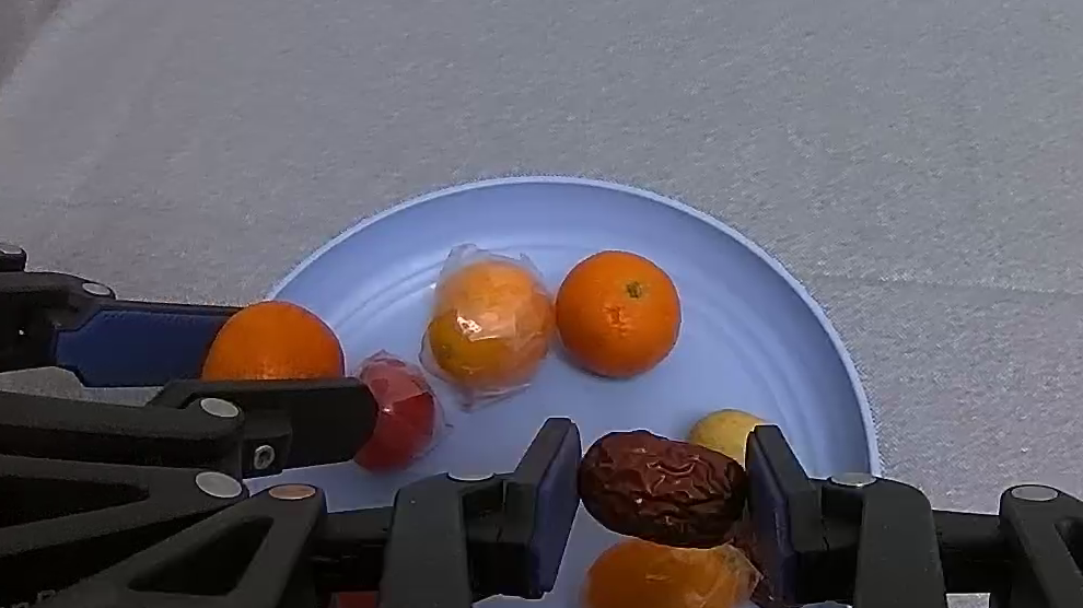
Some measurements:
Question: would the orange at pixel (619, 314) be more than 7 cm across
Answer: no

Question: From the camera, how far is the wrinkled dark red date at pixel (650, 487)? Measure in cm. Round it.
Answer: 13 cm from the camera.

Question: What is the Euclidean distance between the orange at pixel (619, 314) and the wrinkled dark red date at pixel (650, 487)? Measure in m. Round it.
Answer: Just about 0.10 m.

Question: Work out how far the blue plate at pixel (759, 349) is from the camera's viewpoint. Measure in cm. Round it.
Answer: 25 cm from the camera.

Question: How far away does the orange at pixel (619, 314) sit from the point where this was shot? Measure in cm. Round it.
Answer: Looks like 24 cm.

